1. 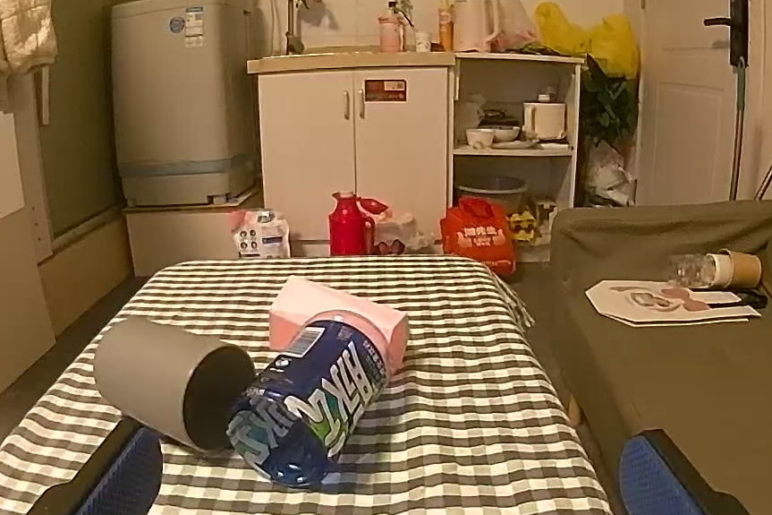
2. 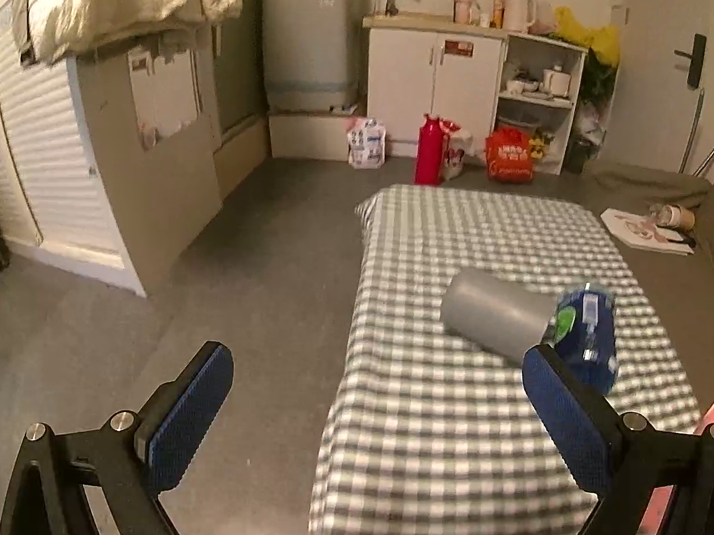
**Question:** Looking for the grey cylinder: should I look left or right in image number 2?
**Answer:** right

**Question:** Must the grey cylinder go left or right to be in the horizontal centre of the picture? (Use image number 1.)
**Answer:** right

